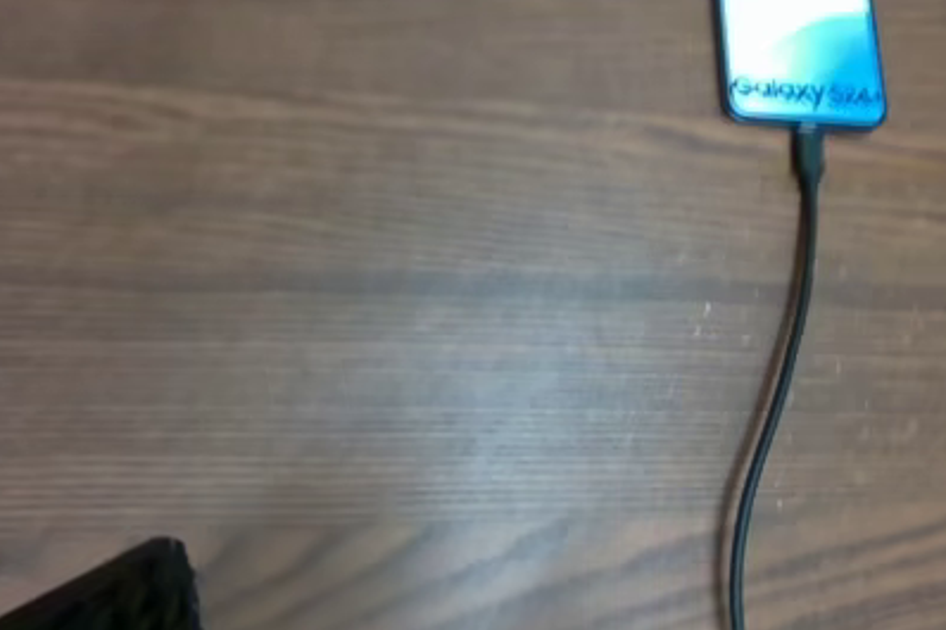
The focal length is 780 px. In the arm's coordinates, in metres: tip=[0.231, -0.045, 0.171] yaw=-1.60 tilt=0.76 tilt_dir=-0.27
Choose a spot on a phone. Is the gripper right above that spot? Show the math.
Phone: at (802, 72)
Spot straight below the gripper: (449, 546)
Offset right in the picture ≈ 0.141 m
Offset up in the picture ≈ 0.198 m
Picture right, in the arm's axes = (cos(yaw), sin(yaw)) = (cos(-1.60), sin(-1.60)) = (-0.029, -1.000)
Picture up, in the arm's axes = (-sin(yaw), cos(yaw)) = (1.000, -0.029)
Move = offset right × picture right + offset up × picture up = 0.141 × (-0.029, -1.000) + 0.198 × (1.000, -0.029) = (0.194, -0.147) m
Target = tip + move = (0.231, -0.045) + (0.194, -0.147) = (0.425, -0.192) m
Distance to move = √(0.194² + (-0.147)²) = 0.243 m
Lined up (within 0.02 m)? 0.243 ≥ 0.02, so no
